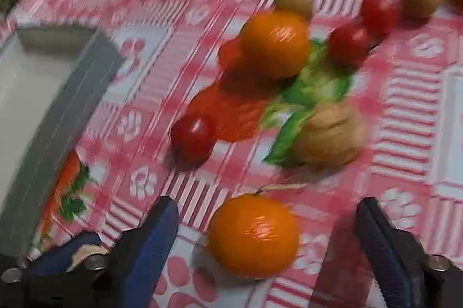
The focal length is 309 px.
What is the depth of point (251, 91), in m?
0.169
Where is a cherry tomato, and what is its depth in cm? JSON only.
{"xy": [192, 134], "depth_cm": 14.6}
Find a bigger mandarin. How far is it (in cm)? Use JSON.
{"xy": [273, 43], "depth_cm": 14.5}
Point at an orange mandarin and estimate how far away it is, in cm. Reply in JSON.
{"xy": [254, 236], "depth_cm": 10.5}
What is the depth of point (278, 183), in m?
0.140
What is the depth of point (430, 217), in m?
0.113
